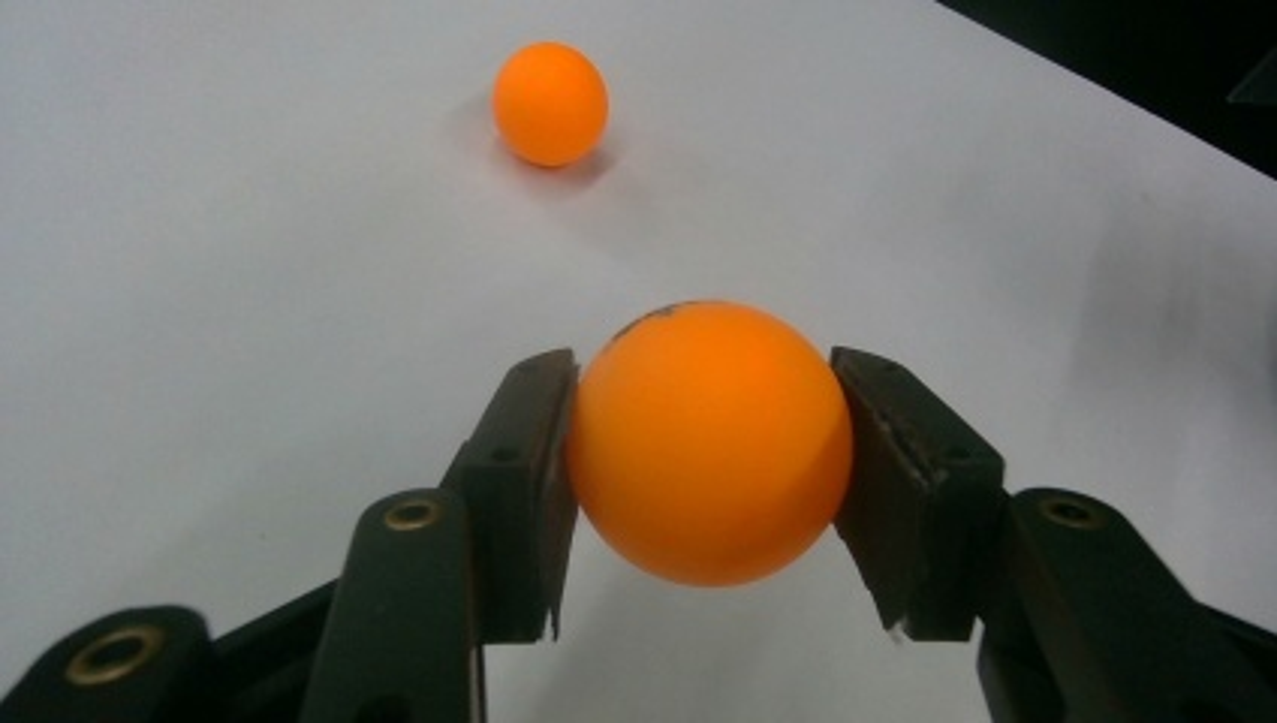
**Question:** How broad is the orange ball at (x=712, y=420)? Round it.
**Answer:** A grasp on the orange ball at (x=712, y=420) requires a jaw opening of about 3 cm.

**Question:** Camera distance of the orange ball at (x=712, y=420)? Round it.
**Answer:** The orange ball at (x=712, y=420) lies at roughly 7 cm from the camera.

